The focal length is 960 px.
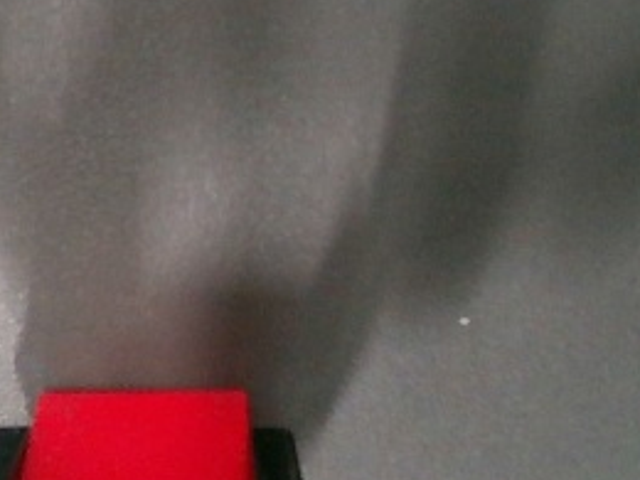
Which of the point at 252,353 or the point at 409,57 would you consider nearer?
the point at 409,57

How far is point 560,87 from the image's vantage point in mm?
136

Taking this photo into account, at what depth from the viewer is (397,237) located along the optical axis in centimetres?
14.8

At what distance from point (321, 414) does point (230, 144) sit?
0.05m

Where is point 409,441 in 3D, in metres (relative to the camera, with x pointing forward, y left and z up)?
(0.170, -0.015, -0.034)

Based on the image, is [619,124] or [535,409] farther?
[535,409]

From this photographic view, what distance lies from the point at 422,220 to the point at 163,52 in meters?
0.05

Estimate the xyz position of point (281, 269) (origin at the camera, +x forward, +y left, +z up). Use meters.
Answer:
(0.150, 0.006, -0.004)

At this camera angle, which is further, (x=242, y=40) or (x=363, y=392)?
(x=363, y=392)

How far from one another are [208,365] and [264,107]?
4.8 cm

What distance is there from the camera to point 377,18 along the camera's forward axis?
5.08 inches

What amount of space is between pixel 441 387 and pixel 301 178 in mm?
46

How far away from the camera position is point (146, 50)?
0.13 m

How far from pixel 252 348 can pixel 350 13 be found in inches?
2.29

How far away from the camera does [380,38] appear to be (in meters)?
0.13

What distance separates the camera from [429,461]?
0.17 meters

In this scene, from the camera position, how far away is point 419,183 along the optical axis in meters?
0.14

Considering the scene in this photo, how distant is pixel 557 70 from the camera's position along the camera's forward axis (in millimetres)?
135

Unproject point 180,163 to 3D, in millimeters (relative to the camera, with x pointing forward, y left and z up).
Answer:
(138, 21, 11)

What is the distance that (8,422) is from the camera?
16.3 centimetres
